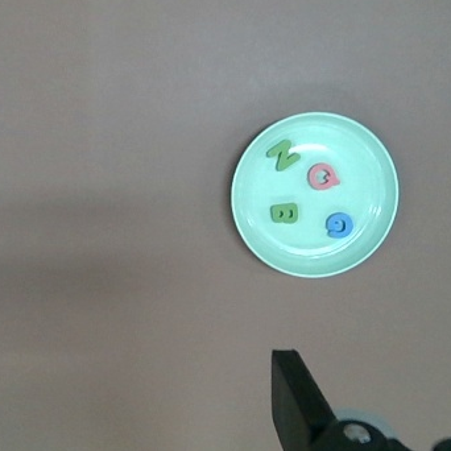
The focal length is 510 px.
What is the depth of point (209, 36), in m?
0.61
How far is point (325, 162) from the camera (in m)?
0.62
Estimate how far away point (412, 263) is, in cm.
63.1
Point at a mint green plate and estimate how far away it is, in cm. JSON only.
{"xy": [314, 189], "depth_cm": 62.3}
